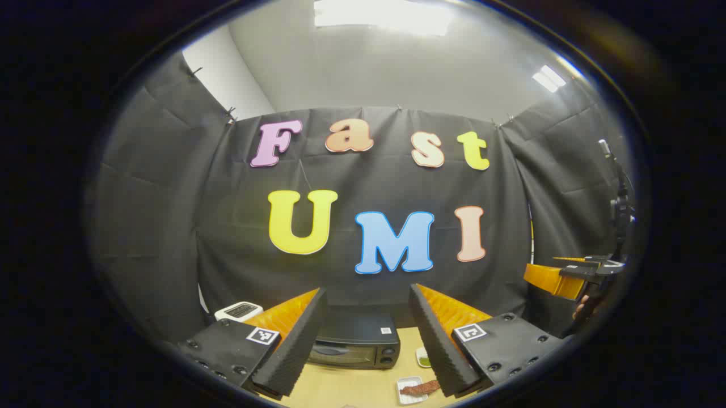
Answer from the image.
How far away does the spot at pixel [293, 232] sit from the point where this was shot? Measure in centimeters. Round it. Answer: Looks like 78cm.
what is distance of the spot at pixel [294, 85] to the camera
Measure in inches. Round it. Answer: The depth is 68in.
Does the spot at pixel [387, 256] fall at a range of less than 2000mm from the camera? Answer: yes
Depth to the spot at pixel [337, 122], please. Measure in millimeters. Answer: It's 906mm away.
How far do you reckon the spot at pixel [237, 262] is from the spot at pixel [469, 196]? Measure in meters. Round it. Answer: Estimated: 1.25m.
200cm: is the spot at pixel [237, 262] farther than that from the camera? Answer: no
